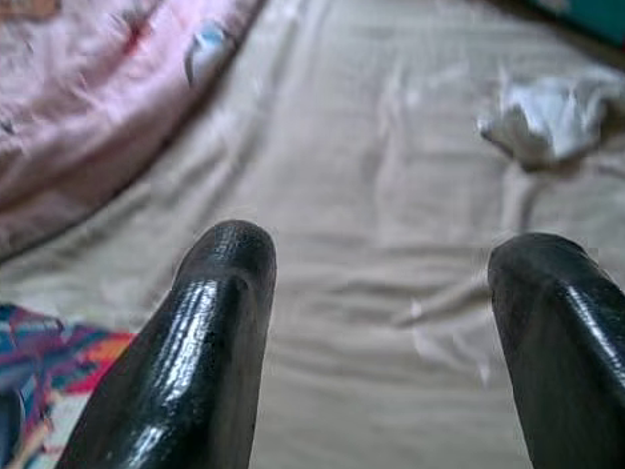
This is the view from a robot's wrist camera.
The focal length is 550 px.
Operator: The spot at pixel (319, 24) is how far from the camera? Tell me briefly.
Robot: The spot at pixel (319, 24) sits 81.8 cm from the camera.
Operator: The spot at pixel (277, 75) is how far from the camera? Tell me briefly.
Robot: The spot at pixel (277, 75) sits 73.5 cm from the camera.
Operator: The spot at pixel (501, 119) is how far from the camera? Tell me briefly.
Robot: The spot at pixel (501, 119) sits 60.7 cm from the camera.
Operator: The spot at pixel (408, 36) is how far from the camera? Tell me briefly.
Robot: The spot at pixel (408, 36) sits 77.2 cm from the camera.
